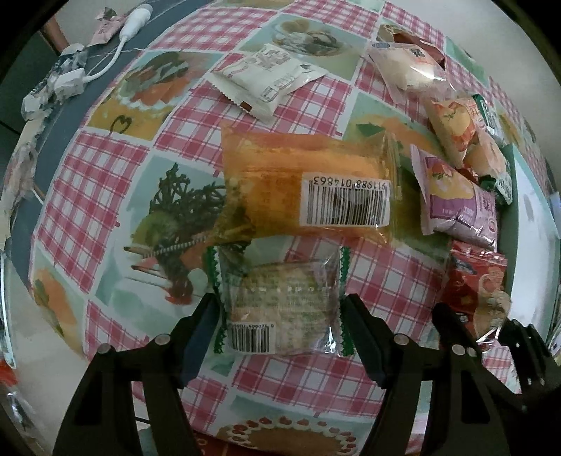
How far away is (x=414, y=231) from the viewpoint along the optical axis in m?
0.134

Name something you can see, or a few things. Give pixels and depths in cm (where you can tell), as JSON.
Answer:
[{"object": "orange packet", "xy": [301, 182], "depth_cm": 9.1}, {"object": "white sachet", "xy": [266, 75], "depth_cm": 12.2}, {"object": "purple packet", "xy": [455, 200], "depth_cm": 10.3}, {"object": "checked worktop", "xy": [116, 196], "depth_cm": 12.5}, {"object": "clear packet", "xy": [280, 305]}]

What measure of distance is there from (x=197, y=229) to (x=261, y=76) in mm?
116

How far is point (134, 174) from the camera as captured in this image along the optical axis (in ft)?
0.420

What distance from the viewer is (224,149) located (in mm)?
92

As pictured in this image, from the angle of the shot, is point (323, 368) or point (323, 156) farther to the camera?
point (323, 368)

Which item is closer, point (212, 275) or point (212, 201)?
point (212, 275)

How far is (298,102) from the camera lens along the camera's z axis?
0.141 meters

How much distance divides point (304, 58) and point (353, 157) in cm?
14.0

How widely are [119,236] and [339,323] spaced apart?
0.155 m

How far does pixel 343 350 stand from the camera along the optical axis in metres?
0.108

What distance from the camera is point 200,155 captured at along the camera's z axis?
0.132m

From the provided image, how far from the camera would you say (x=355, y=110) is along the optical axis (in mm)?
143

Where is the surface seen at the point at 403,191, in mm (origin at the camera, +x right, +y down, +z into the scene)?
(92, -36, 137)

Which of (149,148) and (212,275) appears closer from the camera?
(212,275)

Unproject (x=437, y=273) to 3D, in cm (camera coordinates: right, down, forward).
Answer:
(12.2, 2.5, 13.2)

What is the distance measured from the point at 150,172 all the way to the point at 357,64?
0.214 meters

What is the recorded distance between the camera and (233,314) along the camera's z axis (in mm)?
106
